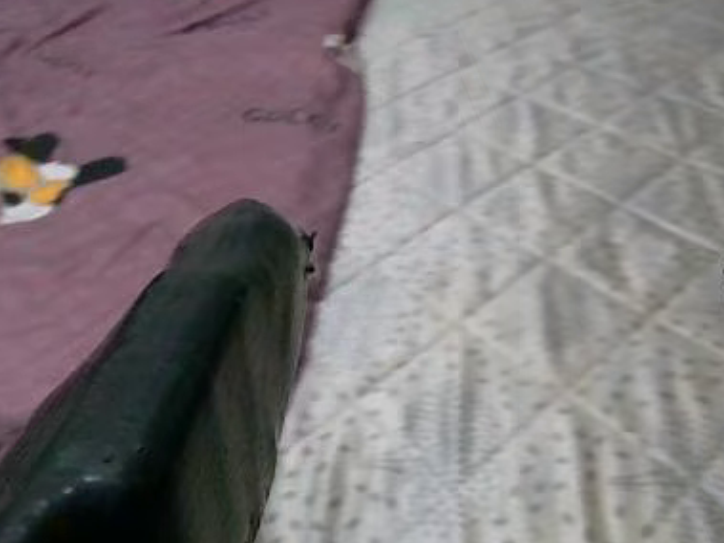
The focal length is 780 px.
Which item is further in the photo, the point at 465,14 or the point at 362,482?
the point at 465,14

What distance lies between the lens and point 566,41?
34.78 inches

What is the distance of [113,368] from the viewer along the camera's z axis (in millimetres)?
68

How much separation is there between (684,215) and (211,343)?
0.629m

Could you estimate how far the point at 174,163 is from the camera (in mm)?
740

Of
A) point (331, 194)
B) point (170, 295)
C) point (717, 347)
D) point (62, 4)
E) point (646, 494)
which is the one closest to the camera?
point (170, 295)

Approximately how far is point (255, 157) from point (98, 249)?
157mm

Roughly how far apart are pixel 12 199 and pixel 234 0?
402 mm

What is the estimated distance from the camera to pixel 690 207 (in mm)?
637

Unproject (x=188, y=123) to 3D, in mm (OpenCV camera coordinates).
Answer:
(-171, -148, 790)

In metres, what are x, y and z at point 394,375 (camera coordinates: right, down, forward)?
(0.023, 0.071, 0.544)

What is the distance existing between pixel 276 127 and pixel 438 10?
13.53 inches

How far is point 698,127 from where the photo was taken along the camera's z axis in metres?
0.724

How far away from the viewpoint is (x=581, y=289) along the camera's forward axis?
0.580 m

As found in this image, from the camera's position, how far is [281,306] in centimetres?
9.3

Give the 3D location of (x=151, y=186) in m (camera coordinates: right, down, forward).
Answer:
(-0.185, -0.077, 0.716)

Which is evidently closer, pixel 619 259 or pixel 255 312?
pixel 255 312

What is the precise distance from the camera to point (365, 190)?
0.708 meters

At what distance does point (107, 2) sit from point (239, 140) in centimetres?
40.3

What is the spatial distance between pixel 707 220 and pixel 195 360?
63.2 centimetres

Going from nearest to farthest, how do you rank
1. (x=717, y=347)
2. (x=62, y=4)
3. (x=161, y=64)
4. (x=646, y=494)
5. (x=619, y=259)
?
(x=646, y=494) → (x=717, y=347) → (x=619, y=259) → (x=161, y=64) → (x=62, y=4)

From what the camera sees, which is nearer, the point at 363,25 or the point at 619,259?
the point at 619,259

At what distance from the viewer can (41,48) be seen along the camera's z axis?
3.122 ft
